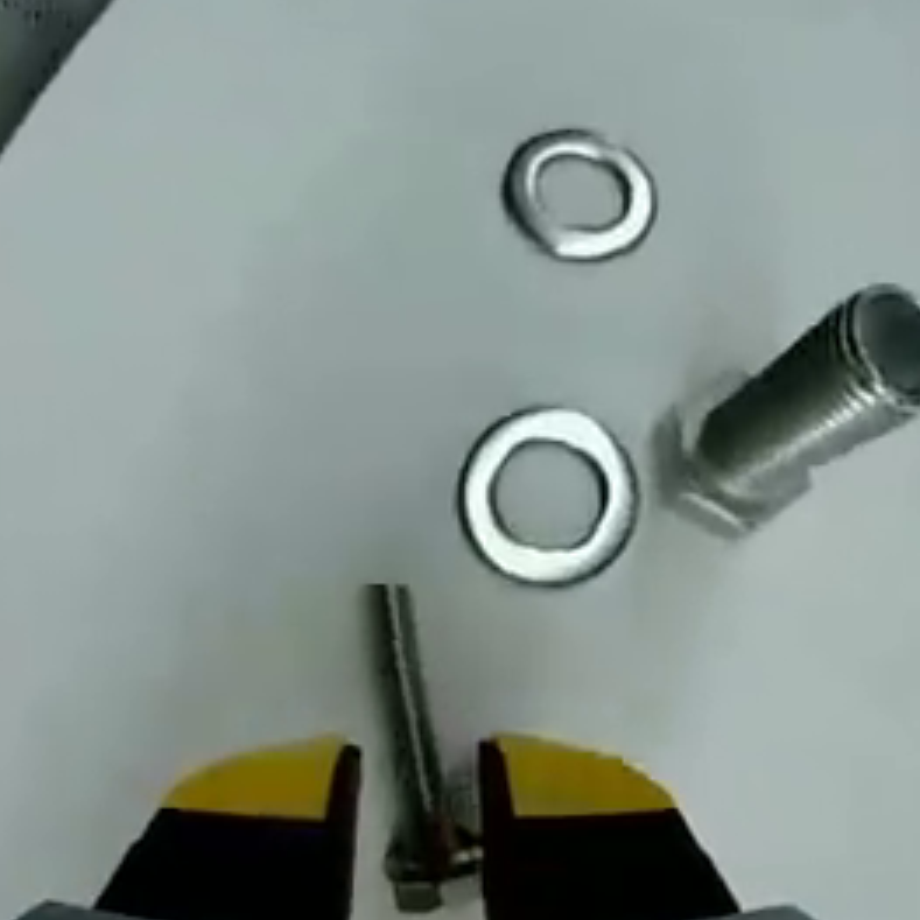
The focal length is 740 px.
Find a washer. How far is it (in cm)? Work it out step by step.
Position in the image: (540, 564)
Endpoints: (460, 498), (638, 498)
Apparent size = 638 − 460 = 178 px
True size ≈ 3.6 cm
Distance = focal length × true size ÷ apparent size = 740 × 3.6 ÷ 178 = 15.0 cm
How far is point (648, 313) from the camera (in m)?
0.157
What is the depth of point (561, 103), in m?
0.175
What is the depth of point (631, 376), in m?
0.153
